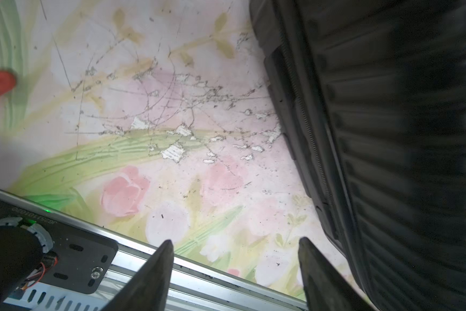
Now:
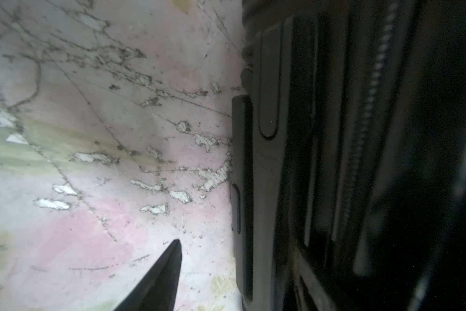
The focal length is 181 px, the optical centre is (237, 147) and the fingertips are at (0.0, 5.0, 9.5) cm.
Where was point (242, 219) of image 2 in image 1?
[298, 150]
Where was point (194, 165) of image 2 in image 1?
[259, 130]
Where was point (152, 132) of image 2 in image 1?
[235, 120]
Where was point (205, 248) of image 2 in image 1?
[281, 177]
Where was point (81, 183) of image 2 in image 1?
[215, 150]
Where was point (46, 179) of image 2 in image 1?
[204, 151]
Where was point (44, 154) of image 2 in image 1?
[201, 142]
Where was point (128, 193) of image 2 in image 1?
[233, 151]
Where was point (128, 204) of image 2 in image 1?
[235, 156]
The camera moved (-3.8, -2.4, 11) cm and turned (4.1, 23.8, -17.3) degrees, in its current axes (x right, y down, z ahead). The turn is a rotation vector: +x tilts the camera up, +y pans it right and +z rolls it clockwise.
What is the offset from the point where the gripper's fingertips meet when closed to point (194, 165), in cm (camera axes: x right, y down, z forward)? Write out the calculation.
Same point in image 1: (259, 130)
Lens distortion: small
Without the rotation = (259, 130) rotated by (-4.1, -23.8, 17.3) degrees = (186, 139)
Disparity in y = 139 - 165 = -26 px
Pixels from centre = 139 - 147 = -8 px
Depth = (focal length * move down - pixels from centre * move ahead) / disparity = (181 * (-2.4) - (-8) * 11) / (-26) = (-434.4 - (-88)) / (-26) = -346.4 / (-26) = 13.3 cm
Right of the camera = (x - centre x) * depth / focal length = (194 - 237) * 13.3 / 181 = -3.2 cm
Down from the camera = (y - centre y) * depth / focal length = (165 - 147) * 13.3 / 181 = 1.3 cm
Offset = (right, down, depth) - fingertips = (-3.2, 1.3, 13.3) - (0.0, 5.0, 9.5) = (-3.2, -3.7, 3.8) cm
Between the fingers? no
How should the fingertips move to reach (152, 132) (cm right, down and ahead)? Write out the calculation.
Same point in image 1: (235, 120)
Lens distortion: small, but non-square pixels can throw off triangulation
Estimated depth ≈ 12.0 cm
Right of the camera = (x - centre x) * depth / focal length = (152 - 237) * 12.0 / 181 = -5.6 cm
Down from the camera = (y - centre y) * depth / focal length = (132 - 147) * 12.0 / 181 = -1.0 cm
Offset = (right, down, depth) - fingertips = (-5.6, -1.0, 12.0) - (0.0, 5.0, 9.5) = (-5.6, -6.0, 2.5) cm
Between the fingers? no
